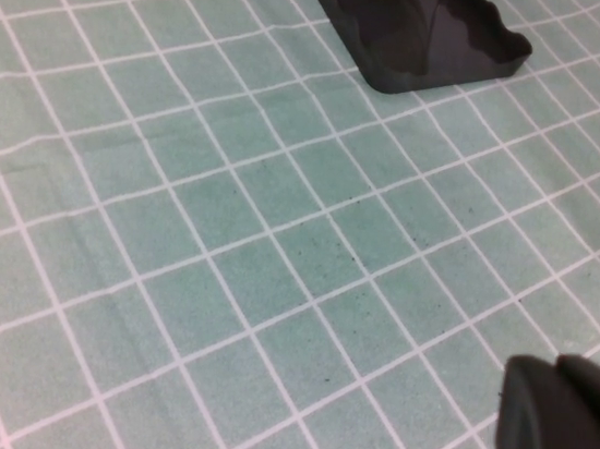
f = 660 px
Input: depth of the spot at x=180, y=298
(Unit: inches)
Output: 13 inches
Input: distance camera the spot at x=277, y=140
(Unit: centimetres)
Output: 42 centimetres
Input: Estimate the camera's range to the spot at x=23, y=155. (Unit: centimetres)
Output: 36 centimetres
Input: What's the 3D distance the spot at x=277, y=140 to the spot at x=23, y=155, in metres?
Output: 0.15 metres
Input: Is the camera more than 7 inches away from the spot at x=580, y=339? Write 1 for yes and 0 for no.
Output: 1
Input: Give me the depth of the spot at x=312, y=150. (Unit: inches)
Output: 17 inches
